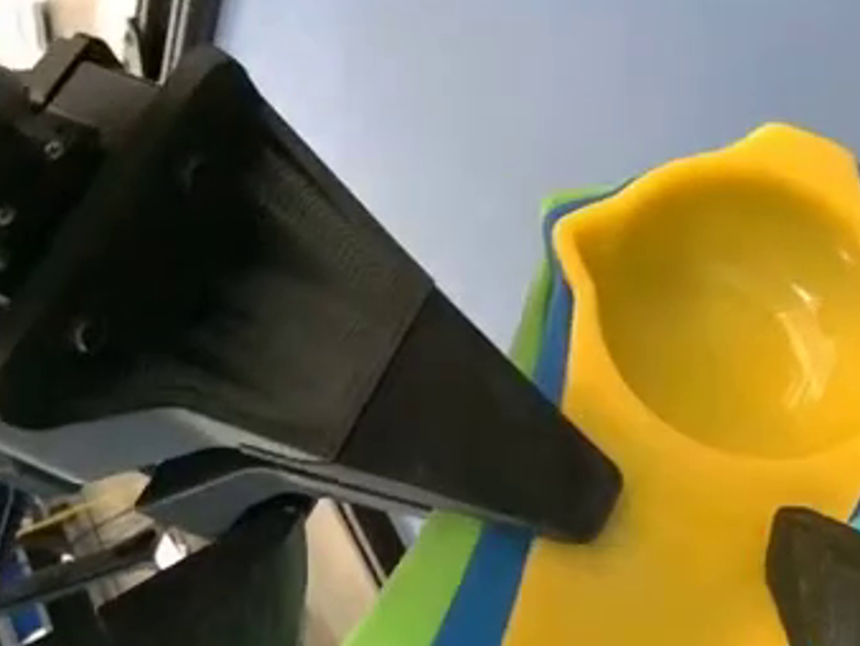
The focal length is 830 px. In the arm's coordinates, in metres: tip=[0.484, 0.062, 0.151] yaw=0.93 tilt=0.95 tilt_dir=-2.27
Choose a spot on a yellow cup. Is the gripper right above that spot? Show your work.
Yellow cup: pixel (751, 349)
Going straight down, the gripper lands at: (544, 543)
Error right in the image: about 0.000 m
Error up in the image: about 0.020 m
Image right, in the arm's axes = (cos(yaw), sin(yaw)) = (cos(0.93), sin(0.93)) = (0.598, 0.802)
Image up, in the arm's axes = (-sin(yaw), cos(yaw)) = (-0.802, 0.598)
Move = error right * image right + error up * image up = 0.000 * (0.598, 0.802) + 0.020 * (-0.802, 0.598) = (-0.016, 0.012) m
New position = tip + move = (0.484, 0.062) + (-0.016, 0.012) = (0.468, 0.074) m
Distance to move = sqrt((-0.016)^2 + 0.012^2) = 0.02000 m
Lined up (within 0.02 m)? 0.02000 >= 0.02, so no
